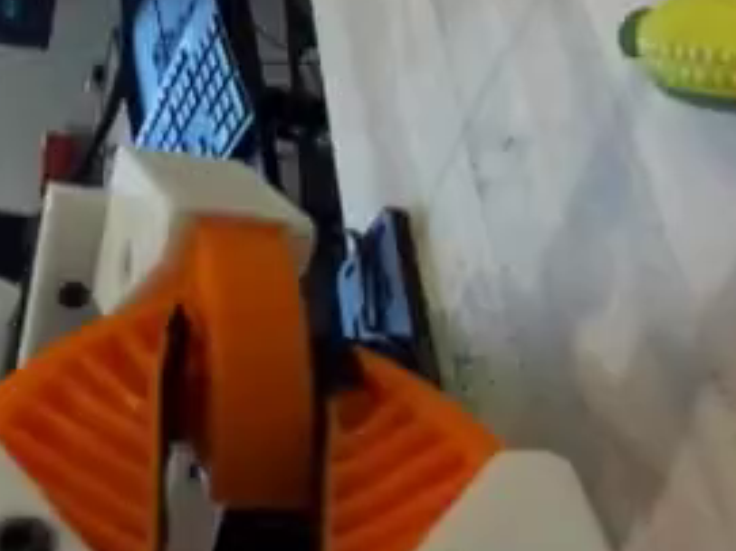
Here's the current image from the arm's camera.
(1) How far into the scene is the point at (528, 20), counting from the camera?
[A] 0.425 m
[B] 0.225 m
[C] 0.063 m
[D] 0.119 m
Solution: [A] 0.425 m
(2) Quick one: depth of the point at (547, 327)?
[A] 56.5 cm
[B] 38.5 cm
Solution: [B] 38.5 cm
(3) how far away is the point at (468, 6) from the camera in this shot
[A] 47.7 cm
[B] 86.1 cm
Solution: [A] 47.7 cm
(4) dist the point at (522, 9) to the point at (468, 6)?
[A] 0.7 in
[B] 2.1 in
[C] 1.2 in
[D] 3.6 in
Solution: [B] 2.1 in
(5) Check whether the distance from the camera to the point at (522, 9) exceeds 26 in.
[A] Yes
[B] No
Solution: [B] No
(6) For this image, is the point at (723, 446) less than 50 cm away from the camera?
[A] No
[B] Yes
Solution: [B] Yes
